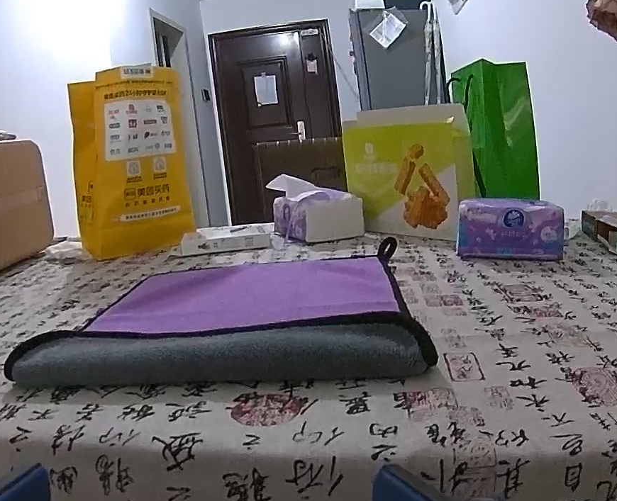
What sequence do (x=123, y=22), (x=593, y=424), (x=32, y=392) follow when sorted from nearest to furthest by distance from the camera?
1. (x=593, y=424)
2. (x=32, y=392)
3. (x=123, y=22)

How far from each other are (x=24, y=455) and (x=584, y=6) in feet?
4.59

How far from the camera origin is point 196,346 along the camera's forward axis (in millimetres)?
335

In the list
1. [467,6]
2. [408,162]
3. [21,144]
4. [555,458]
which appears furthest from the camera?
[467,6]

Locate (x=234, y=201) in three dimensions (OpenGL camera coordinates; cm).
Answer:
(-72.7, 49.4, -523.9)

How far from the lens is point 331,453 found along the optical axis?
0.24m

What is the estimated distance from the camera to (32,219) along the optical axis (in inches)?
35.80

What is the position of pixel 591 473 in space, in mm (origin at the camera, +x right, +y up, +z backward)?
(148, -102, -221)

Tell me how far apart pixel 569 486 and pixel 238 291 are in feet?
1.23

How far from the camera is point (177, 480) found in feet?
0.81

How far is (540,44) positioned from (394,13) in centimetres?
197.3

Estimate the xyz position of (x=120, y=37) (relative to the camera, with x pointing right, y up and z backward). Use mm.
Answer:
(-1151, 1445, -3123)

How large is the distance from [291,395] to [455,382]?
102 millimetres

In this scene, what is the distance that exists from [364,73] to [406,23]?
45.2 cm

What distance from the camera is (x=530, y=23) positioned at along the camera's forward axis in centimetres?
149.9

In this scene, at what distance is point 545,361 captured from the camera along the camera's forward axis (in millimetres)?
330

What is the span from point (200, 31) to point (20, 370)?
513.2 centimetres

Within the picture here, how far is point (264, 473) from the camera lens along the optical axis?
0.24m

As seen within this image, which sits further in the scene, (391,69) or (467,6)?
(391,69)

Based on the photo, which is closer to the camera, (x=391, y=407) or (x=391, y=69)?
(x=391, y=407)

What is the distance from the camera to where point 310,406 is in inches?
11.46

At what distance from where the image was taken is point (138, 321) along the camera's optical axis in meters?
0.46

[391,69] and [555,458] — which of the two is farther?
[391,69]
